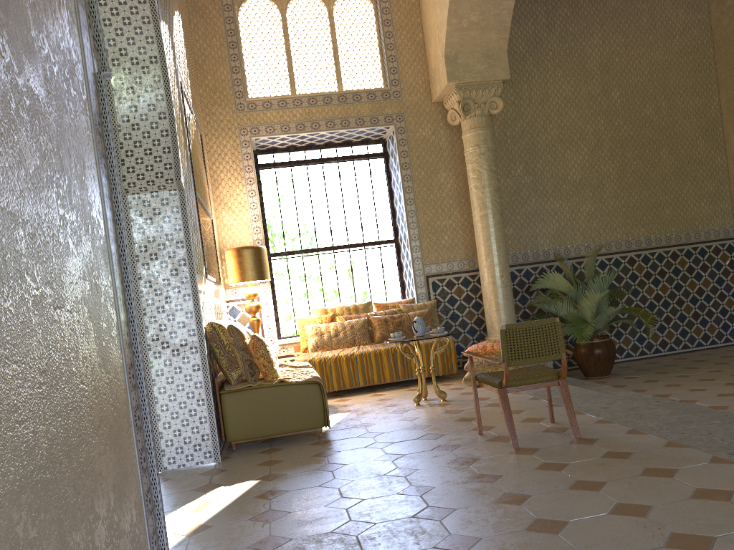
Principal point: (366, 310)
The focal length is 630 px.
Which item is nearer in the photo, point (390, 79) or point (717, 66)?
point (390, 79)

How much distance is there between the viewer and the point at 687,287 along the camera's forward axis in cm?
1348

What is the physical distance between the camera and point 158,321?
705 cm

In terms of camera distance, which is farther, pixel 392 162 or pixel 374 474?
pixel 392 162

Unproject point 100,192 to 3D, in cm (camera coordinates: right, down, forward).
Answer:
(-142, -63, 339)

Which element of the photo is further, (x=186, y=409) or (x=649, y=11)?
(x=649, y=11)

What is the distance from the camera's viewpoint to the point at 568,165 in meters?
13.1

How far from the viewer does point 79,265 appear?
2.84m

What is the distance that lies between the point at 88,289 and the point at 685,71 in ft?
46.5

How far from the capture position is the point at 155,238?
7.05 m

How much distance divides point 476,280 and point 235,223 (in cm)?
487

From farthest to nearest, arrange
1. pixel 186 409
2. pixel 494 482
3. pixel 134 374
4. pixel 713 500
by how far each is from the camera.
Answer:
pixel 186 409
pixel 494 482
pixel 713 500
pixel 134 374

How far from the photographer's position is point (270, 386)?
7.60 m

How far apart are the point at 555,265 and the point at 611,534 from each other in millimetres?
9744

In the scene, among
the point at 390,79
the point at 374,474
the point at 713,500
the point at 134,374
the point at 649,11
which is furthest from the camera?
the point at 649,11

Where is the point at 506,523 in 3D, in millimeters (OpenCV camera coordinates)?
(936, 1435, 4263)

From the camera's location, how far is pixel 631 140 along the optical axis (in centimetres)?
1329

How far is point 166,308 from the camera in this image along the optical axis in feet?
23.2

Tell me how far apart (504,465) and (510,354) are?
110 centimetres

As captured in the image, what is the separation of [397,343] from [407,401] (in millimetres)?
2038

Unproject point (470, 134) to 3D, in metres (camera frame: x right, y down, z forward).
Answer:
(1.94, -3.31, 11.91)

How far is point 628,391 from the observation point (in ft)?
30.2

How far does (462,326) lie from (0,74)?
36.4 feet
